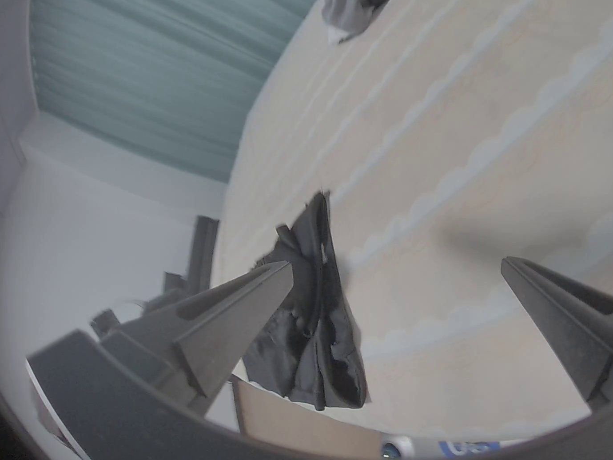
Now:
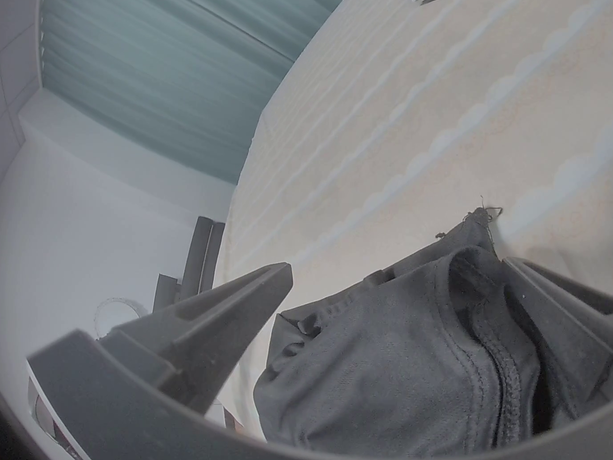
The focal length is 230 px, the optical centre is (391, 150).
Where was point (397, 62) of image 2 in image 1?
[316, 95]
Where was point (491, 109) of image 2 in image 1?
[338, 137]
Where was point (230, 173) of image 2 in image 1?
[224, 173]
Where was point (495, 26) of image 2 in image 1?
[355, 77]
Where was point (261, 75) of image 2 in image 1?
[246, 80]
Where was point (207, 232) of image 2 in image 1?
[205, 230]
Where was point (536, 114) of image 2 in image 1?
[350, 142]
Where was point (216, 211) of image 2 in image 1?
[213, 209]
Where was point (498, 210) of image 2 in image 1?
[329, 194]
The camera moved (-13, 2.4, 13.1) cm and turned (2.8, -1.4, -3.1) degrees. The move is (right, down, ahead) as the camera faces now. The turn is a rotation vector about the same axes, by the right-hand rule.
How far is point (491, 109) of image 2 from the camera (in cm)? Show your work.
Match in image 1: (338, 137)
Lens distortion: too large to triangulate
Depth by eye ≈ 15.4 cm
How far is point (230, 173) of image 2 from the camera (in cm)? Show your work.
Match in image 1: (224, 173)
Lens distortion: too large to triangulate
Depth by eye ≈ 209.1 cm
